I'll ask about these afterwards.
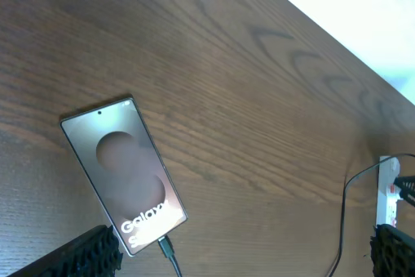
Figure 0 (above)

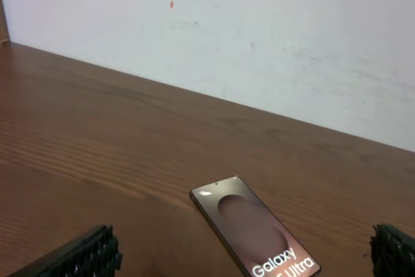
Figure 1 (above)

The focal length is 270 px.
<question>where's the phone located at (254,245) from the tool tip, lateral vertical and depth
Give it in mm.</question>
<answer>right: 12 mm / down: 148 mm / forward: 140 mm</answer>
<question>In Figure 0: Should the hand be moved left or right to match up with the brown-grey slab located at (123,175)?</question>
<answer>left</answer>
